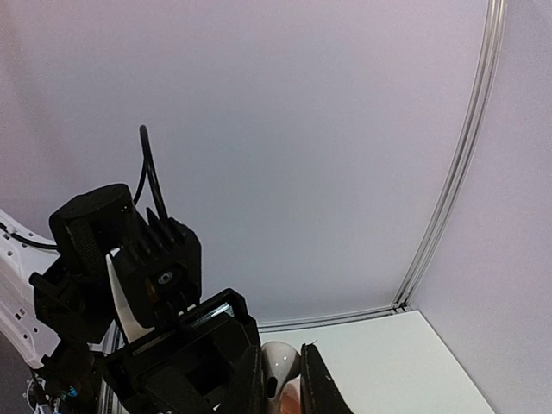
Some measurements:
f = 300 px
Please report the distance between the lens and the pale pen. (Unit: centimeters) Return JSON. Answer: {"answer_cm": null}
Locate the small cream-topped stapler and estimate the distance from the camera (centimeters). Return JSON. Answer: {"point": null, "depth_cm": null}
Locate a white earbud and estimate the distance from the camera (centimeters). Return JSON. Answer: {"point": [282, 365], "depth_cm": 8.4}
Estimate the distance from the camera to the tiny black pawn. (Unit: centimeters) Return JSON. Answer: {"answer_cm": null}
